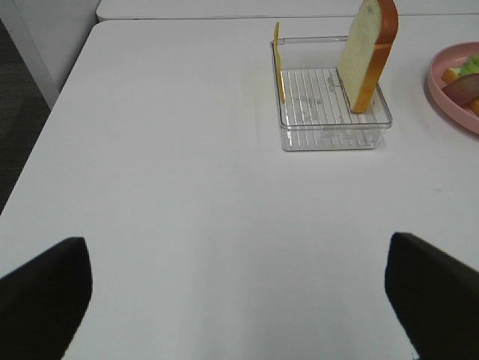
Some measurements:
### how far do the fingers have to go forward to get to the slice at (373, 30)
0.373 metres

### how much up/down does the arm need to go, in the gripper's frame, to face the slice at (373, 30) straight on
up 0.063 metres

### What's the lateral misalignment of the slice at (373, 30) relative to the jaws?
right 0.168 metres

